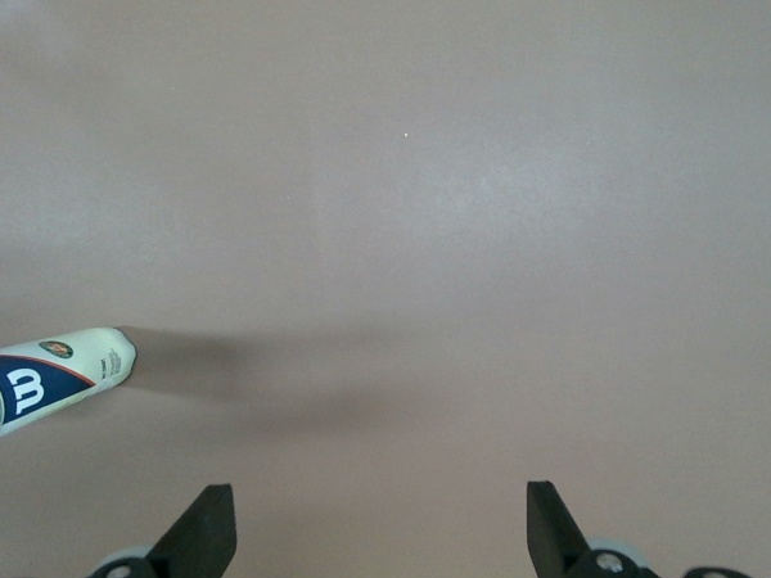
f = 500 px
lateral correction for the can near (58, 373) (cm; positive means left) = 31.9
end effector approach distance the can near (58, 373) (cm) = 29.8
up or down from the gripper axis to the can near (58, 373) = down
